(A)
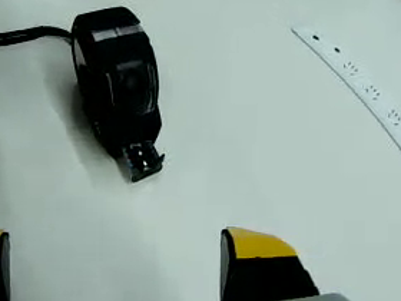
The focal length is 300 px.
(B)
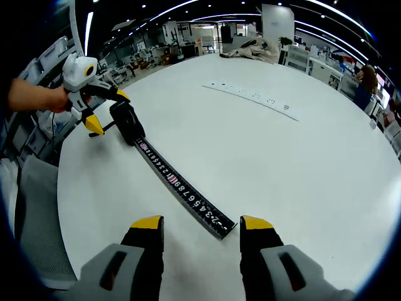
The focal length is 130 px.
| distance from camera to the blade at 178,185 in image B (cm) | 17 |
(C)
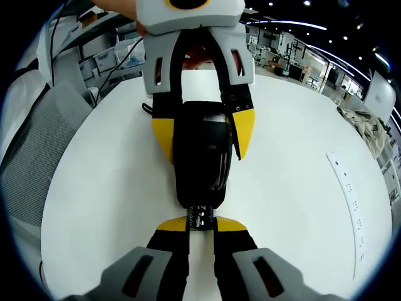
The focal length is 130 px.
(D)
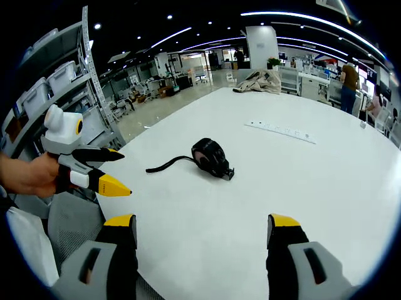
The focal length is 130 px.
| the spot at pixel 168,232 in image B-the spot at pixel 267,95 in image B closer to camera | spot at pixel 168,232 in image B |
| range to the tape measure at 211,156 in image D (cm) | 30 |
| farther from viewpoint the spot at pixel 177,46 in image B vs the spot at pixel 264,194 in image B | spot at pixel 177,46 in image B |
